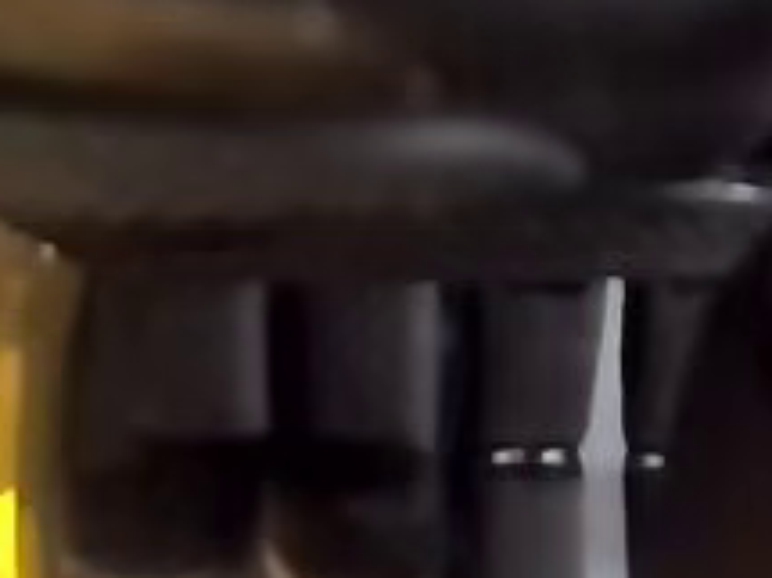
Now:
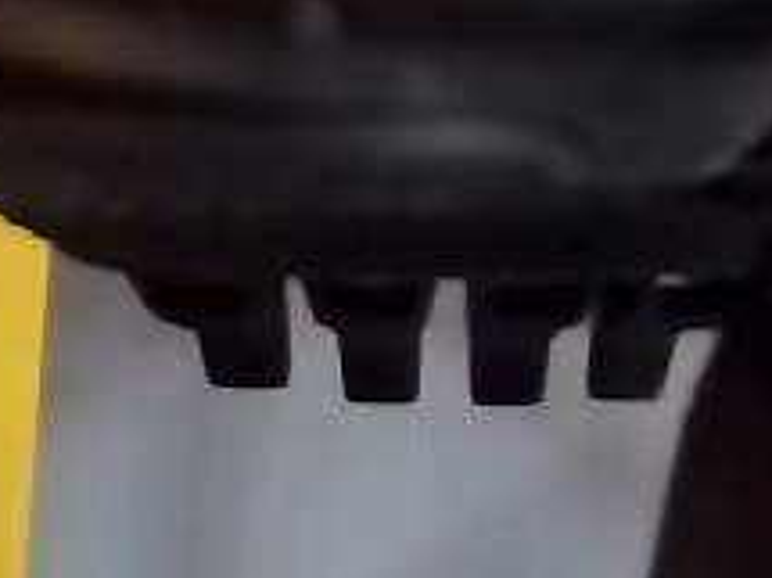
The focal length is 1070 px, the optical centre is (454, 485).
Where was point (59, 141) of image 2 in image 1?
on the gripper
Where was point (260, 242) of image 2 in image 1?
on the gripper
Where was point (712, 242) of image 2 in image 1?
on the gripper
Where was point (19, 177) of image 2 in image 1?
on the gripper
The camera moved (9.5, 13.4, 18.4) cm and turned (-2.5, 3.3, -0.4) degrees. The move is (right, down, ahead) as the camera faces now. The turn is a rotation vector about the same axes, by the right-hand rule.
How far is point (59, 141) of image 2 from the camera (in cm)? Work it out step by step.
In image 1: it moves with the camera, so can't triangulate
Depth ~ 5.5 cm
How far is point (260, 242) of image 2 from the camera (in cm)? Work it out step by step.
In image 1: it moves with the camera, so can't triangulate
Depth ~ 6.3 cm
